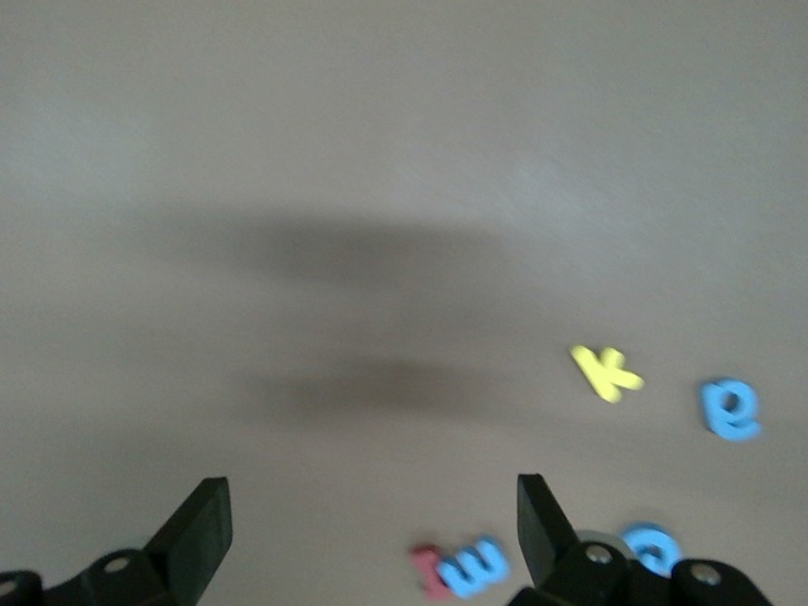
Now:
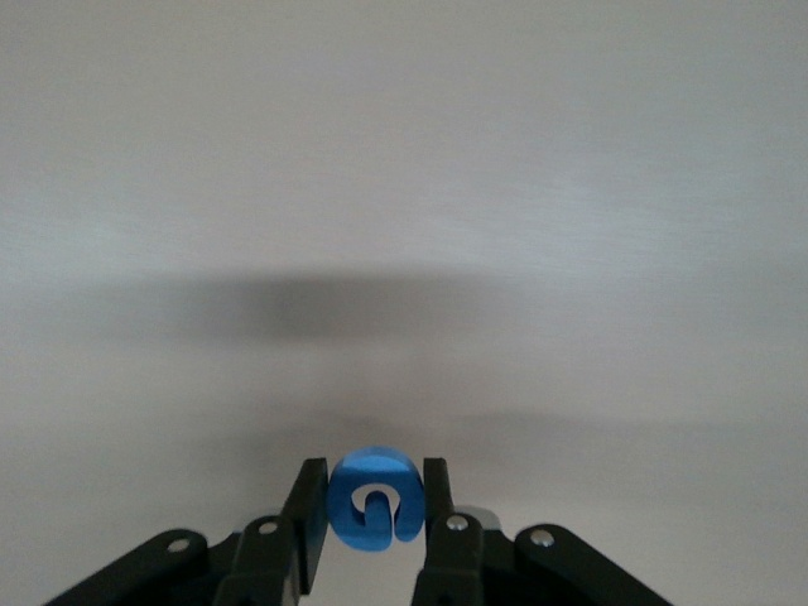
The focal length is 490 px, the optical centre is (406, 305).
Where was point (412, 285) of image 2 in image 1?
[287, 257]
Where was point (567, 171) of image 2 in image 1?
[413, 184]
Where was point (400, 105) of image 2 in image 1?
[292, 115]
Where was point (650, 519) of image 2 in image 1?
[446, 458]
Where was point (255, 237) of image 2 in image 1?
[173, 204]
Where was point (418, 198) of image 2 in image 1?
[298, 191]
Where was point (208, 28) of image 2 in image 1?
[150, 32]
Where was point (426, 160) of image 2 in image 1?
[307, 162]
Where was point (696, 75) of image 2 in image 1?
[521, 122]
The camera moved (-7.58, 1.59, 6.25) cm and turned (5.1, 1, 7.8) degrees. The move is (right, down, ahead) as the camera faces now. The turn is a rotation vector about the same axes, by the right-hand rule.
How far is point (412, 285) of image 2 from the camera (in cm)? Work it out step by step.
Match in image 1: (287, 257)
Lens distortion: small
Corrected for the turn = (287, 257) rotated by (-5.1, -1, -7.8) degrees = (276, 318)
Shift in x = 276 - 412 = -136 px
Pixels from centre = 276 - 406 = -130 px
Depth = (focal length × move right - pixels from centre × move ahead) / shift = (490 × (-7.58) - (-130) × 6.25) / (-136) = (-3714.2 - (-812.5)) / (-136) = -2901.7 / (-136) = 21.3 cm
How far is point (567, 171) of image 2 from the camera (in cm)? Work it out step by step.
Match in image 1: (413, 184)
Lens distortion: small
Corrected for the turn = (413, 184) rotated by (-5.1, -1, -7.8) degrees = (391, 230)
Shift in x = 391 - 567 = -176 px
Pixels from centre = 391 - 406 = -15 px
Depth = (focal length × move right - pixels from centre × move ahead) / shift = (490 × (-7.58) - (-15) × 6.25) / (-176) = (-3714.2 - (-93.75)) / (-176) = -3620.45 / (-176) = 20.6 cm
